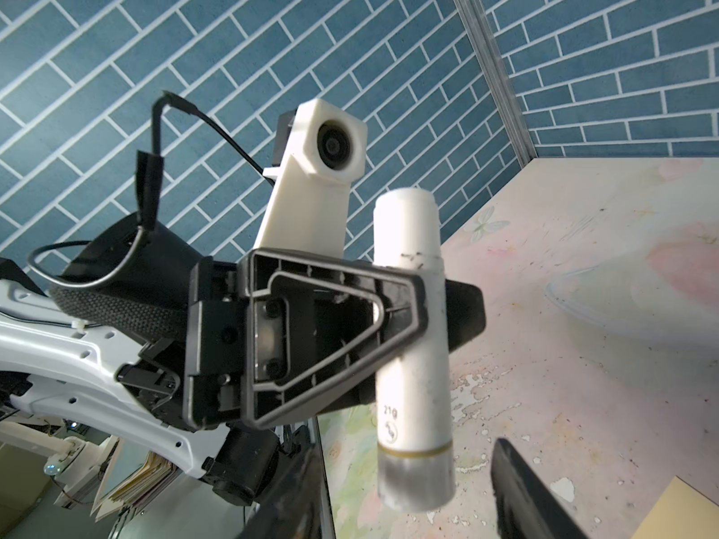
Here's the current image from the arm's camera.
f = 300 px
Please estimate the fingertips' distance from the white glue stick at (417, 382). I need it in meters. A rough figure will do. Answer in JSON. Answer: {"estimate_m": 0.02}
